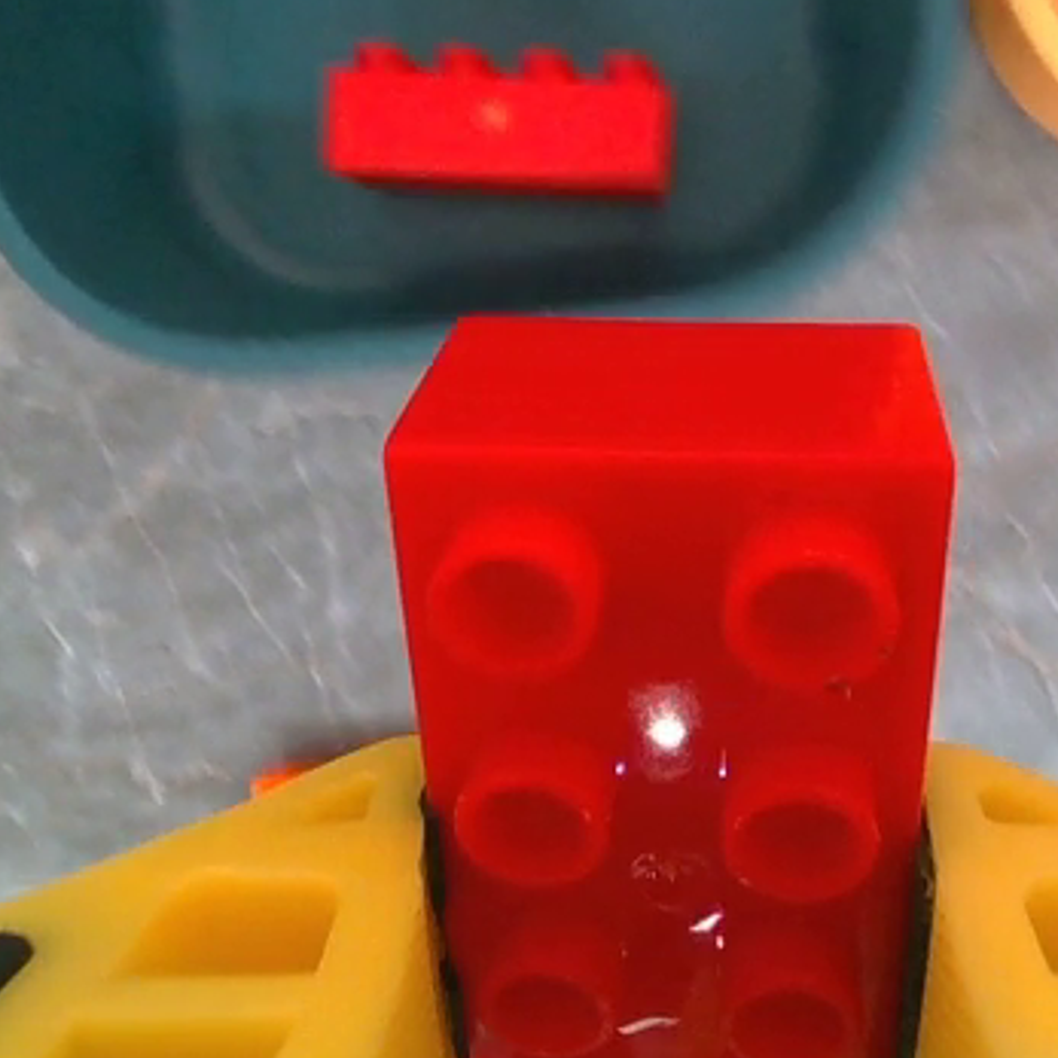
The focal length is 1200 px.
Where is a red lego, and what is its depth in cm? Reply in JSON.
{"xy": [672, 532], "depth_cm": 6.6}
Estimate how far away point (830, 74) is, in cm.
24.4
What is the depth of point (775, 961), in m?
0.076
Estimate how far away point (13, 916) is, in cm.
6.5
